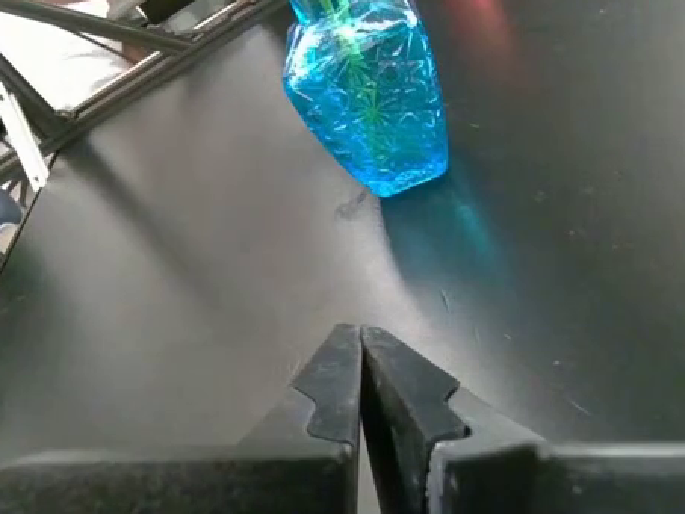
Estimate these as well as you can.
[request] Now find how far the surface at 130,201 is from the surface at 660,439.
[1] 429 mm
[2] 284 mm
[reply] 1
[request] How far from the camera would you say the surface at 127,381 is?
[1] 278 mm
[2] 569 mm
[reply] 1
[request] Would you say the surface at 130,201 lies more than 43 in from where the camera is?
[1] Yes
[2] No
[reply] 2
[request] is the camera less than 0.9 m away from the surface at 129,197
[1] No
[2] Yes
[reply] 2
